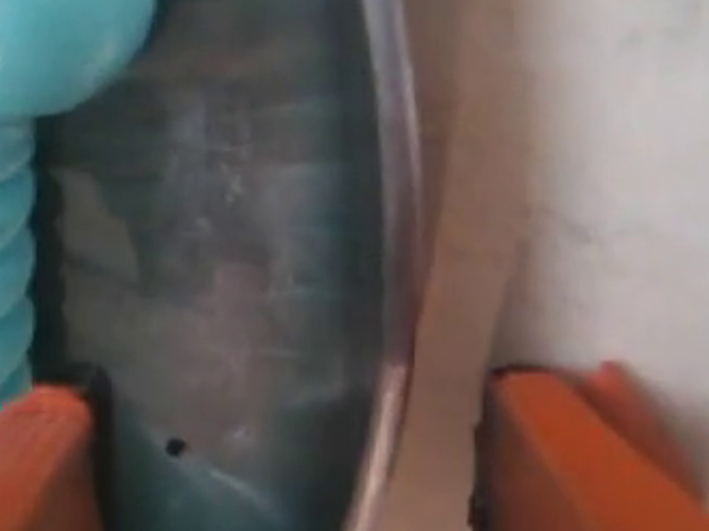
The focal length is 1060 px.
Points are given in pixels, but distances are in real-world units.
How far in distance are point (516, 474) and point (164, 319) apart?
2.13 inches

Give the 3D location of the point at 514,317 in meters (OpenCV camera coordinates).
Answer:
(0.018, 0.006, 0.123)

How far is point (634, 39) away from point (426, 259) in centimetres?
3.5

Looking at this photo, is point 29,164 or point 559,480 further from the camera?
point 29,164

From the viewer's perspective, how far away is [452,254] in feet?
0.41

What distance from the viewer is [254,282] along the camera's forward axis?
0.13m

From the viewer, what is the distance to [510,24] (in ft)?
0.36

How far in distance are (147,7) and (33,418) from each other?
4.4 centimetres

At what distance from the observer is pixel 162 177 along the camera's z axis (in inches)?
5.23

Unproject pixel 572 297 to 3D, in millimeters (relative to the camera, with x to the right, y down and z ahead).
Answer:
(24, 3, 119)

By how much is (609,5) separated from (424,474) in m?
0.06

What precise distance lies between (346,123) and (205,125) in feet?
0.07

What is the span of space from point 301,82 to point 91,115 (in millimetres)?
34

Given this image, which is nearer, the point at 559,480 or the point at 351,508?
the point at 559,480

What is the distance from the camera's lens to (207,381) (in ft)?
0.46

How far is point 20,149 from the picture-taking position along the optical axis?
12.5 centimetres

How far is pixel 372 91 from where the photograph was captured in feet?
0.35

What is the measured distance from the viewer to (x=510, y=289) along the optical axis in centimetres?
12.2

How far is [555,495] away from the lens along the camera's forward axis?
9.7 cm

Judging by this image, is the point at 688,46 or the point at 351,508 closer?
the point at 688,46

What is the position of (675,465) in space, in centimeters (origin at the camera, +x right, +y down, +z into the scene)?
(3.5, 2.1, 12.0)
